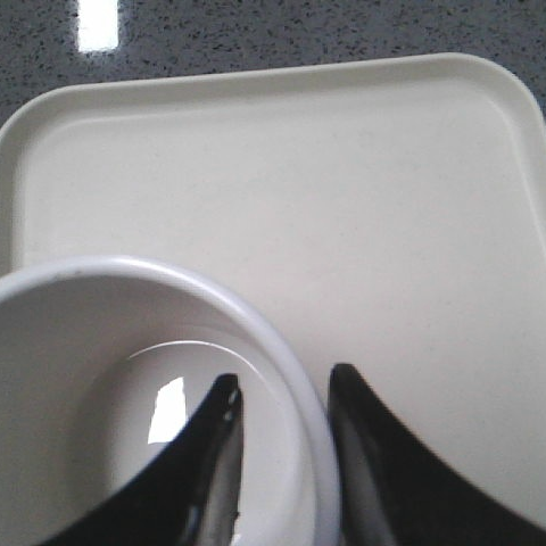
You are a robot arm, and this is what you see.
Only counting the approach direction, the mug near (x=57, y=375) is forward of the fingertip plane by 3.6 cm.
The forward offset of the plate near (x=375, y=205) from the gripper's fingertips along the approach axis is 12.4 cm.
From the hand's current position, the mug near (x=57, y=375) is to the left.
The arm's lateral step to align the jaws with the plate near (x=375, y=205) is 3.5 cm to the right.
